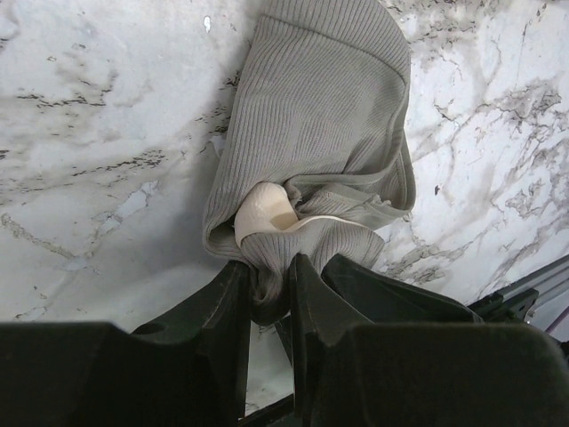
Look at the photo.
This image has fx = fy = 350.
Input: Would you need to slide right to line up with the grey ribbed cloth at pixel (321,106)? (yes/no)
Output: yes
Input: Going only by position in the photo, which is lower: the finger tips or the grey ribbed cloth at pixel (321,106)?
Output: the finger tips
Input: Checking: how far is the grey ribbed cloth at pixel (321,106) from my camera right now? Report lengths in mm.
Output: 149
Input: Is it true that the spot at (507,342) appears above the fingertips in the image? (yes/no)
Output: no
